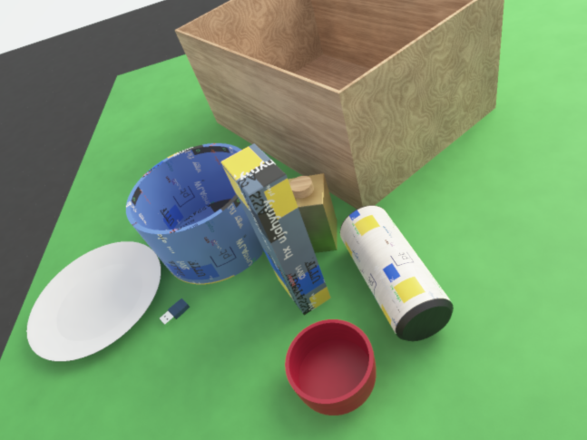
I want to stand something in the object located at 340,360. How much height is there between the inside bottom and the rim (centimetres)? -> 3
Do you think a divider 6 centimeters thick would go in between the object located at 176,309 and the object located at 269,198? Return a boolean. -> True
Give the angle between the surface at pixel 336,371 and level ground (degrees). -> 0
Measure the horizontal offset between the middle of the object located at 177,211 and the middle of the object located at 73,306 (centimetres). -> 16
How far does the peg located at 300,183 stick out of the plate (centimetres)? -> 1
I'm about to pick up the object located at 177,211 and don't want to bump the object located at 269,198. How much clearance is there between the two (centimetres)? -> 4
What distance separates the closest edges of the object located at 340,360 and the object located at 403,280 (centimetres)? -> 2
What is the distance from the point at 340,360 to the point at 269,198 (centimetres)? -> 16
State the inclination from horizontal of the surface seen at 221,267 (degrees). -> 88
